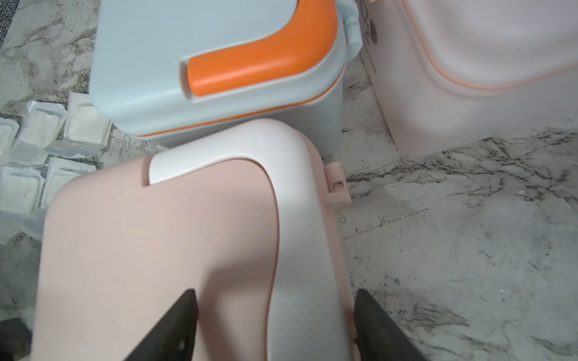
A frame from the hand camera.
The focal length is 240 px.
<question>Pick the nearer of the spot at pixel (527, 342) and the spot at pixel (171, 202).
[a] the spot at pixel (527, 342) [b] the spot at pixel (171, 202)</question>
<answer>b</answer>
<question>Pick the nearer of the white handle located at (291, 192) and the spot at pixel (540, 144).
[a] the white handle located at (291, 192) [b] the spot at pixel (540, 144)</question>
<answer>a</answer>
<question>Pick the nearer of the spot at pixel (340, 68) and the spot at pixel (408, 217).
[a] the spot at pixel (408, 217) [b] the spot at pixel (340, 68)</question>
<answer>b</answer>
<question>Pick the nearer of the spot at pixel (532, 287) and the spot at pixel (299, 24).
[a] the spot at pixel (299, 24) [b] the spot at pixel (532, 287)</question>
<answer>a</answer>
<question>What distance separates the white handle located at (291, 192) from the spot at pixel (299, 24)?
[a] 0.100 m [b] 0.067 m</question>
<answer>b</answer>
